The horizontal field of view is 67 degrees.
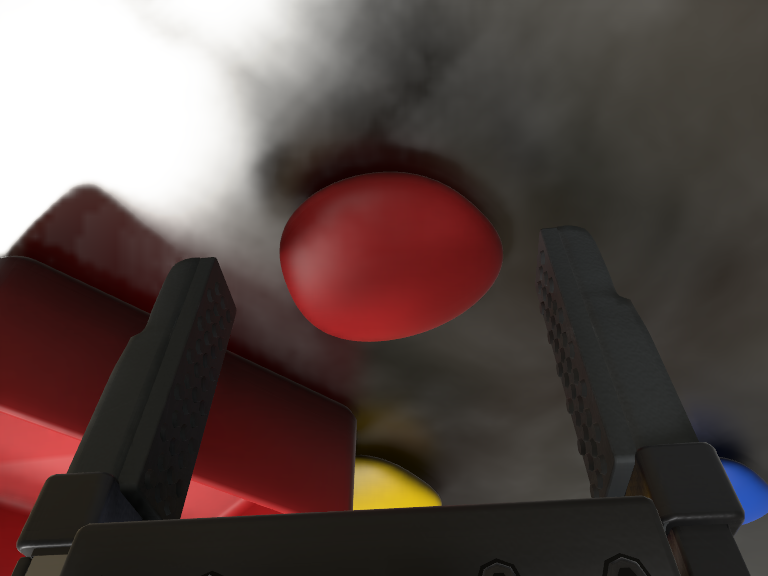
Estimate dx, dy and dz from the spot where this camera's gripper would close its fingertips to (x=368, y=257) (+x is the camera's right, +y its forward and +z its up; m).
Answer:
(-0.003, 0.008, 0.003)

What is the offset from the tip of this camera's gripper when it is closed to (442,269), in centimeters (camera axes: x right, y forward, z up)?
(1.5, 1.3, 0.1)

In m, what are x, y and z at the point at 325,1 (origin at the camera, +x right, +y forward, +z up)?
(-0.011, 0.115, 0.056)

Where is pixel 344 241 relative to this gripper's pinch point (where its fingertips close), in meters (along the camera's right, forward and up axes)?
(-0.008, 0.005, 0.007)

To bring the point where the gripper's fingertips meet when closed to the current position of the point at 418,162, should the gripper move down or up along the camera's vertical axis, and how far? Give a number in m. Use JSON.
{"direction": "up", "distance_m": 0.026}

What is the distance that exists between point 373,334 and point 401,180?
0.153 ft

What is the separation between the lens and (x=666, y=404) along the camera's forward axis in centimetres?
8.6

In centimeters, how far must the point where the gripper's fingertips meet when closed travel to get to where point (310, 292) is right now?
2.3

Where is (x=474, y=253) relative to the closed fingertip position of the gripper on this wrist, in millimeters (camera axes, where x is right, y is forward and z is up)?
(23, 13, 5)

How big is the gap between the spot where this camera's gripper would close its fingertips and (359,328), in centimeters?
3.0

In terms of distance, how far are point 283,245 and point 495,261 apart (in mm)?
53

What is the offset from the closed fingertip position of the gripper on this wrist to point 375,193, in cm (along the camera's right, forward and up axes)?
(-0.1, 0.1, 1.7)

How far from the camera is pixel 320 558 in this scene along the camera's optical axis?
2.56 inches

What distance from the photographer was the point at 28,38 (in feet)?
0.392

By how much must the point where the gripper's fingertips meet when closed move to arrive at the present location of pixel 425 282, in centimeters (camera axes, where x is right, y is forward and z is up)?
(1.1, 1.4, -0.2)

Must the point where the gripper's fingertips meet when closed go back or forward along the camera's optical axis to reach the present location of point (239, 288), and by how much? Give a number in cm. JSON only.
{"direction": "forward", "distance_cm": 3.5}

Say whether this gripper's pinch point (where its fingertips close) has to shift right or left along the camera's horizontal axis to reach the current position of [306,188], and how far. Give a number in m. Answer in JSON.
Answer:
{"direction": "left", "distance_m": 0.018}

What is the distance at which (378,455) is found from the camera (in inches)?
8.80

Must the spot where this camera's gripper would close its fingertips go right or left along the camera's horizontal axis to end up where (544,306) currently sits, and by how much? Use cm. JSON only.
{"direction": "right", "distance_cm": 3.5}

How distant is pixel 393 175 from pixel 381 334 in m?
0.047
